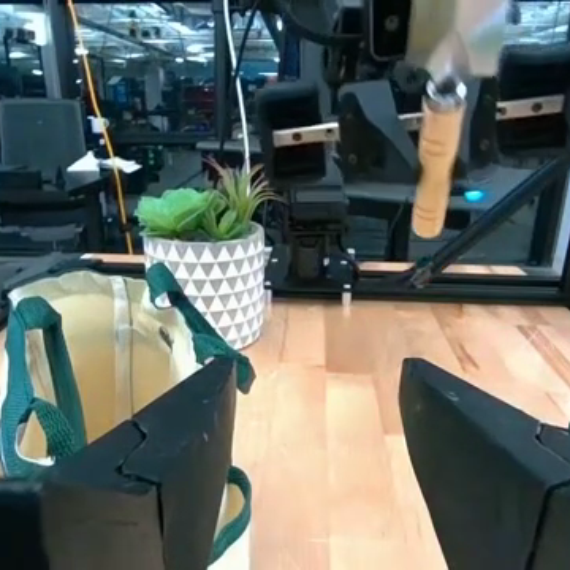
| hand lateral shift for the white patterned pot near <217, 268> (millimetres; use signs: + is right) | -64 |
| forward reach from fingertips to the white patterned pot near <217, 268> (millimetres) | 405 |
